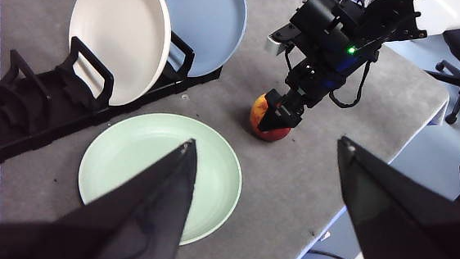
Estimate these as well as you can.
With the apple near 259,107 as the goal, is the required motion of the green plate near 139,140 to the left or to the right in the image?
right

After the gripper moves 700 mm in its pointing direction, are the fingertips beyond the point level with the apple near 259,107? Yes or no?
yes

